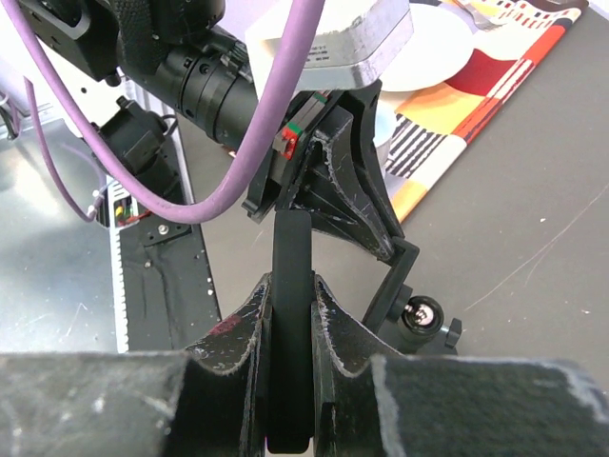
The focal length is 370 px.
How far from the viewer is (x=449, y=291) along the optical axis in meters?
0.42

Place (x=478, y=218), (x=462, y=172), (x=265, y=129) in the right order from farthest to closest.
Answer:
(x=462, y=172) → (x=478, y=218) → (x=265, y=129)

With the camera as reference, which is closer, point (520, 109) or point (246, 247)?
point (246, 247)

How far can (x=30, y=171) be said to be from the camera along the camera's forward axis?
2.070 ft

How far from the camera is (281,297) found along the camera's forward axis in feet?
0.37

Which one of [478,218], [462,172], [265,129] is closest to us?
[265,129]

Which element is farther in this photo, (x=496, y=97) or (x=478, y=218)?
(x=496, y=97)

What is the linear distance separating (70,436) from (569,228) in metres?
0.52

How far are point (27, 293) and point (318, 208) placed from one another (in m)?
0.48

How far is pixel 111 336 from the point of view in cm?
45.6

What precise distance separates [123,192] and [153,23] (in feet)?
1.48

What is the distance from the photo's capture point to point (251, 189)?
22.5cm

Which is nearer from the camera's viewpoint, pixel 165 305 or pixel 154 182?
pixel 165 305

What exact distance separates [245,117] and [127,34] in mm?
69

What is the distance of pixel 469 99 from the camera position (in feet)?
1.77

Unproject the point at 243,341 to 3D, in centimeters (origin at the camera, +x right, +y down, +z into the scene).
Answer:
(-1.4, 2.5, 8.6)

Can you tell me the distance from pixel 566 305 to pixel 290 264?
40.2 cm

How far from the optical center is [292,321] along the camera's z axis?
0.362 feet

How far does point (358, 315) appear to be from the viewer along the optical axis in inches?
16.67

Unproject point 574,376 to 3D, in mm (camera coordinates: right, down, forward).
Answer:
(27, 14, 36)

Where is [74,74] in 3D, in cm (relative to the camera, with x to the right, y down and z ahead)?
(-24.0, -16.4, 38.6)

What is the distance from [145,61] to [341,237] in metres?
0.16

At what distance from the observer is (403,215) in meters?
0.46
